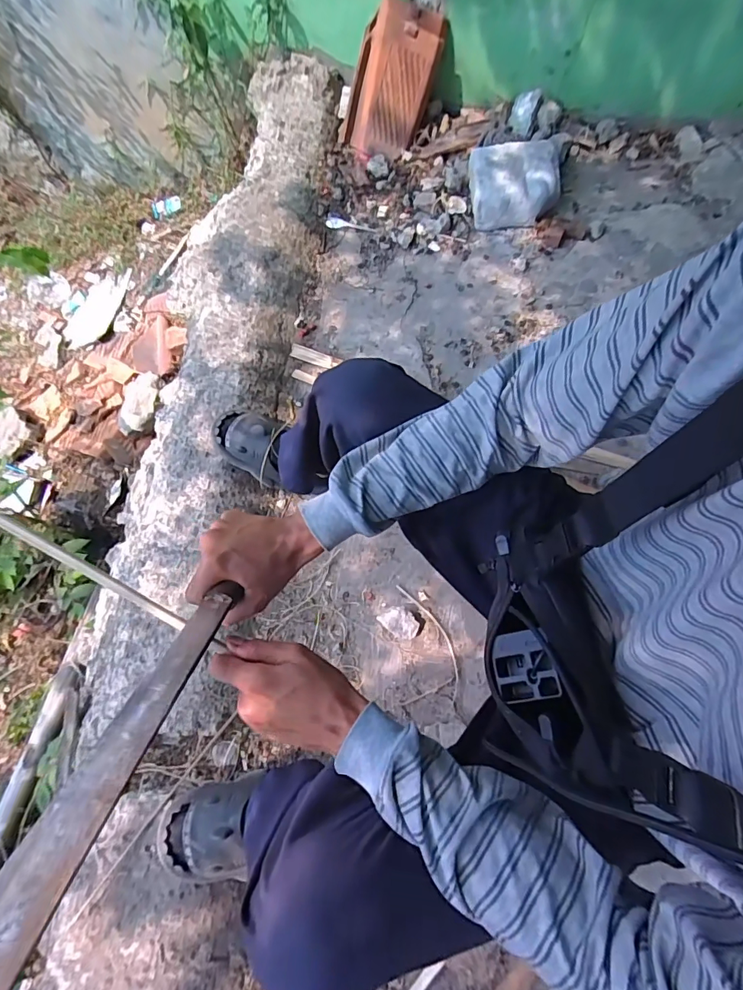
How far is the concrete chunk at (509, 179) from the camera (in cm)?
121.9
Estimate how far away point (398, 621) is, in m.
0.889
